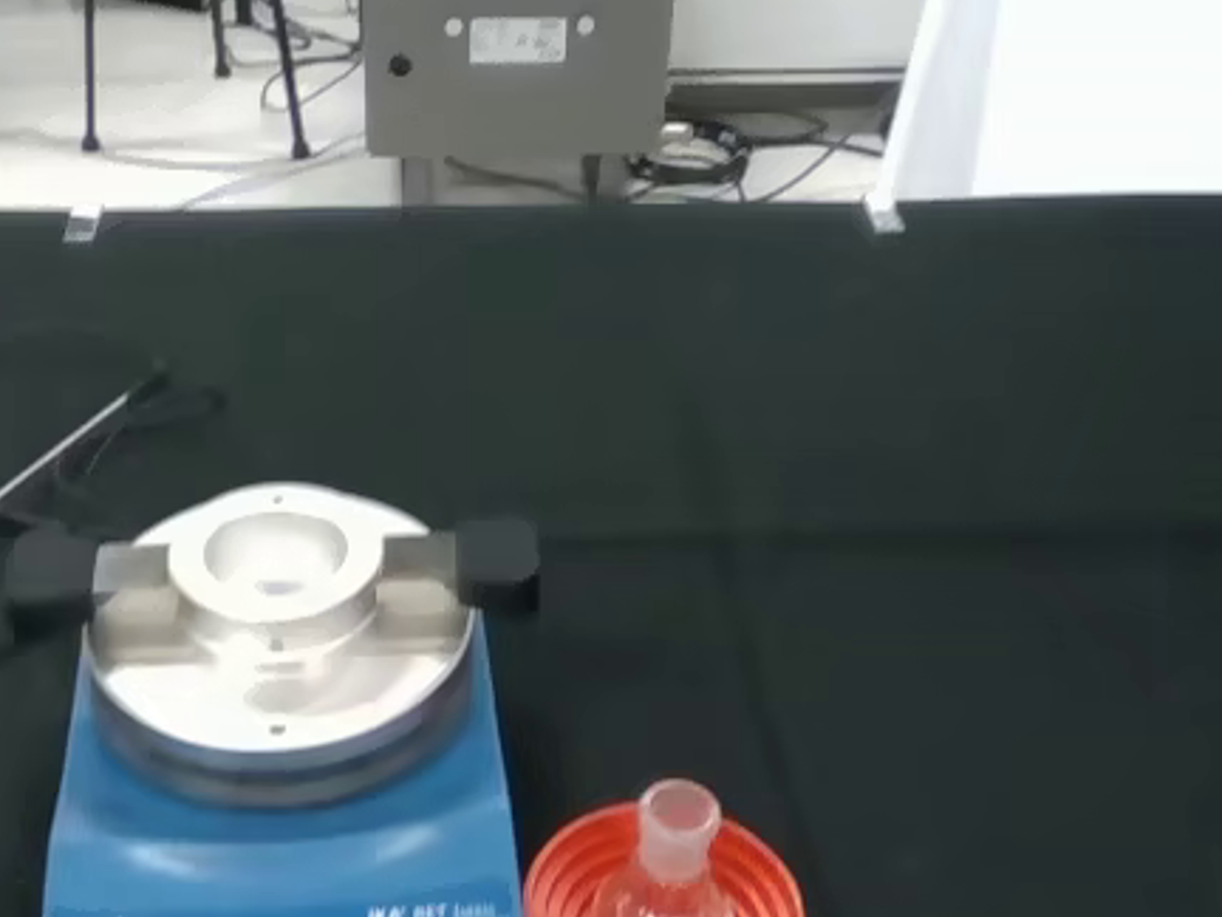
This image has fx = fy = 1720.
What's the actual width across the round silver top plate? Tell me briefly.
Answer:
Around 106 millimeters across.
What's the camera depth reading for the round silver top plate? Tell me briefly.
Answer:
599 millimeters from the camera.
